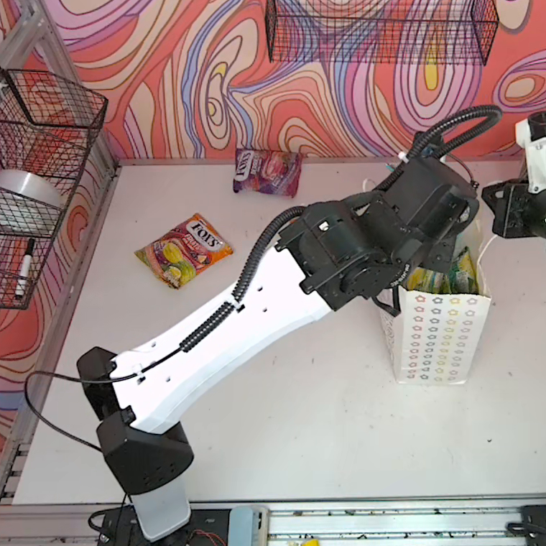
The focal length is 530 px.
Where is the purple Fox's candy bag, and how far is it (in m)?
(282, 176), 1.175 m
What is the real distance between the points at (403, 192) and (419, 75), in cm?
72.4
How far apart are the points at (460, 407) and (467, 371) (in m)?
0.066
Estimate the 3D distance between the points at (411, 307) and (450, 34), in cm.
59.5
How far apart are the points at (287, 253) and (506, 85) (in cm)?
86.7
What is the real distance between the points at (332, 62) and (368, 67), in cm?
7.8
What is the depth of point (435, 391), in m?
0.890
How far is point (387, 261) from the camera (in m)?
0.463
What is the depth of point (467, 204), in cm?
47.1
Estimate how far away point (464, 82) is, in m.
1.136
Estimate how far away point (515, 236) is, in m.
0.621
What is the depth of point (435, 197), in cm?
45.0
